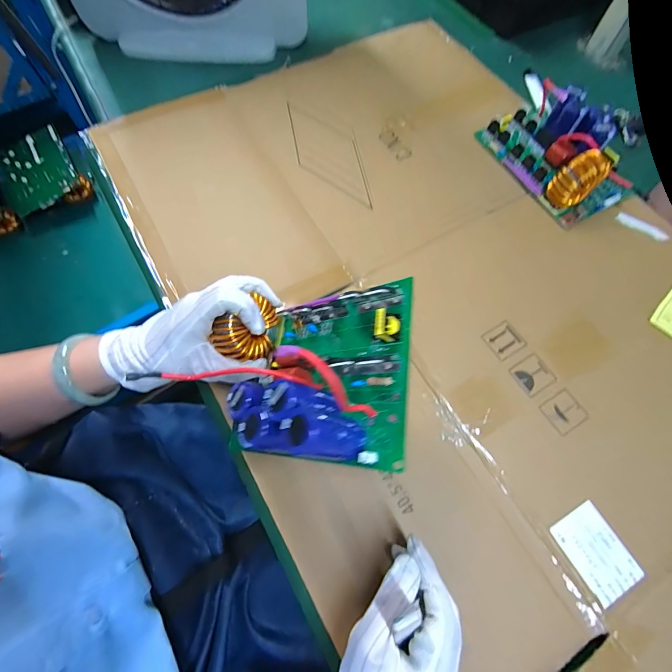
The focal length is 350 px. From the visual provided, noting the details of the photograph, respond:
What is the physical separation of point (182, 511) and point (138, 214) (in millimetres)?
367

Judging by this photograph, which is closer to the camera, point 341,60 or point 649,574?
point 649,574

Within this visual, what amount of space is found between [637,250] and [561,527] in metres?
0.36

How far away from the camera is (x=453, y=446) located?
35.9 cm

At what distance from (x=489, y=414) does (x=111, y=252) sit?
30.39 inches

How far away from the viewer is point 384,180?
49.0 centimetres

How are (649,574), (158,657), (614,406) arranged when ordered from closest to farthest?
(158,657), (649,574), (614,406)

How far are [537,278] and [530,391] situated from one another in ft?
0.48

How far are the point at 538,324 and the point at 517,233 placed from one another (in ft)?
0.43

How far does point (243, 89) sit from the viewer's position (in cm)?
55.2

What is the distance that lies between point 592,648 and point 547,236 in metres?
0.43

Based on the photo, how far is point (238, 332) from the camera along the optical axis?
1.014ft

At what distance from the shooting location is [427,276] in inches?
17.21

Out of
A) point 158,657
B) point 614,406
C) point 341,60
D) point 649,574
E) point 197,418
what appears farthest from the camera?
point 341,60

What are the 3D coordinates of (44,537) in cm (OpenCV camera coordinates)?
(-19.9, 13.7, 24.2)

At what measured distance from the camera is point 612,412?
36.8 cm

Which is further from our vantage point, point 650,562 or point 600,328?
point 600,328

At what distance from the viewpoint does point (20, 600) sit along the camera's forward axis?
22.0 centimetres

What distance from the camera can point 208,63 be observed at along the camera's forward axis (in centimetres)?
60.1

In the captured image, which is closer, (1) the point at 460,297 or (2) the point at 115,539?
(2) the point at 115,539

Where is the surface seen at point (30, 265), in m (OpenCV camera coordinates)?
(-0.624, -0.145, 0.725)

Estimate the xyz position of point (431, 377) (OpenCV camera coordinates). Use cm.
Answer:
(10.4, 4.4, 38.4)

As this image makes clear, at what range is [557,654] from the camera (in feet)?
0.96
